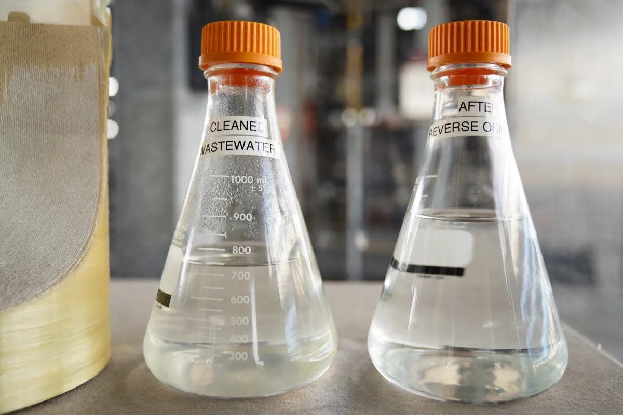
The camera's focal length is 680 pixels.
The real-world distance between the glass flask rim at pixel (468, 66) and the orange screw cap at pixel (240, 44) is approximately 6 inches.
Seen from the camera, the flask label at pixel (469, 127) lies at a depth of 18 inches.
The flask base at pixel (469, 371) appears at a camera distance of 17 inches.
